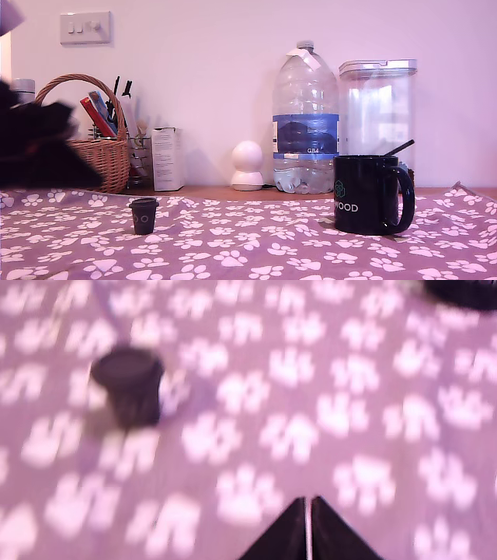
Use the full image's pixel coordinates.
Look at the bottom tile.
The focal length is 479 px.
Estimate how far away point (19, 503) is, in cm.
22.7
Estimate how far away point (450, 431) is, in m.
0.27
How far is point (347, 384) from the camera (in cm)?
29.9
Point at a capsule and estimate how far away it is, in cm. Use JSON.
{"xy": [131, 384], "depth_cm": 23.2}
